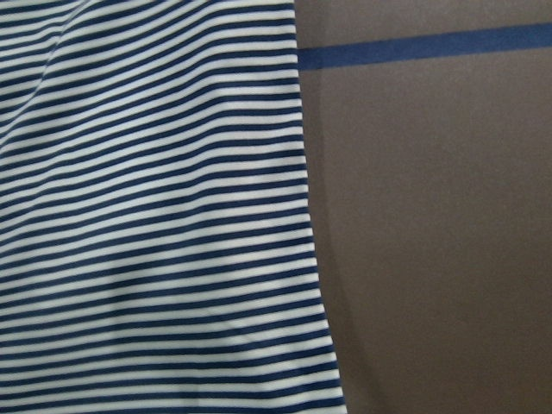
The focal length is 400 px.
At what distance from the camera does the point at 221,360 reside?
0.537 ft

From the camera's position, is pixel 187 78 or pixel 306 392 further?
pixel 187 78

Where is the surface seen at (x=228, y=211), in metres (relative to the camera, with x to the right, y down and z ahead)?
(-0.020, 0.002, 0.166)

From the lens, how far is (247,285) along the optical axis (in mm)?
162

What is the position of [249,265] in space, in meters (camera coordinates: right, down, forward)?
(-0.011, 0.024, 0.163)

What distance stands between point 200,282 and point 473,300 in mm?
110

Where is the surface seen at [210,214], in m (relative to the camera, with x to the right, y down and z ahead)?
(-0.028, 0.004, 0.168)

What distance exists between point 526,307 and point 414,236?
0.158 ft

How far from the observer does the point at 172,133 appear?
184 mm

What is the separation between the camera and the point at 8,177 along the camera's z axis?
20.0 cm

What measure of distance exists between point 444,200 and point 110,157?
152 millimetres

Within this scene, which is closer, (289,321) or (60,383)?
(289,321)

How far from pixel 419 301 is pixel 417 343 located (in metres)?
0.017

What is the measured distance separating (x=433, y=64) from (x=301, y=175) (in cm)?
7.1

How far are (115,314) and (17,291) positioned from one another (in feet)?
0.175

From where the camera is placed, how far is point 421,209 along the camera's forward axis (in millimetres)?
161

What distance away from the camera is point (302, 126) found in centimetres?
17.4

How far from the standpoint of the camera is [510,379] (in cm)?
15.0

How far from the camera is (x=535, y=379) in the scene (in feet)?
0.486

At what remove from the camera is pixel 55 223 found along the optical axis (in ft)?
0.631
